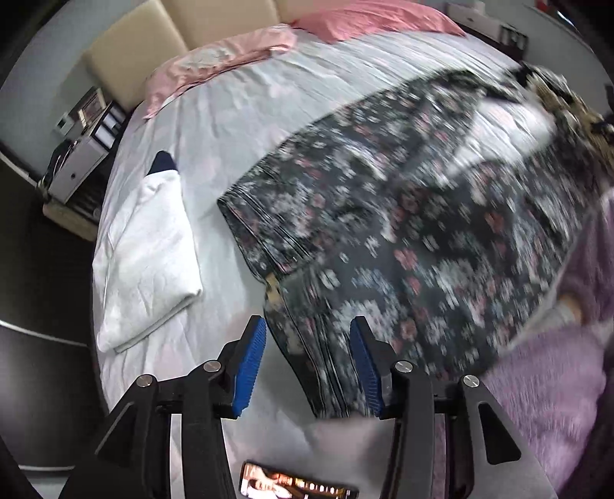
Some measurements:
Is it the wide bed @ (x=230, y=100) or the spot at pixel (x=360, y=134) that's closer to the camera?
The spot at pixel (x=360, y=134).
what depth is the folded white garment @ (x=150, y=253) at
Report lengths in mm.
303 millimeters.
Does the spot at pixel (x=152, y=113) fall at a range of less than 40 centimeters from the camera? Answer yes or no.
No.
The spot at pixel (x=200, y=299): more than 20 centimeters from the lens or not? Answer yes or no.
Yes.
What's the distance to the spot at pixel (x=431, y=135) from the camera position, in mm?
324 millimeters.
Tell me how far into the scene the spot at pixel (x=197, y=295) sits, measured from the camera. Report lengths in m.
0.305 meters.
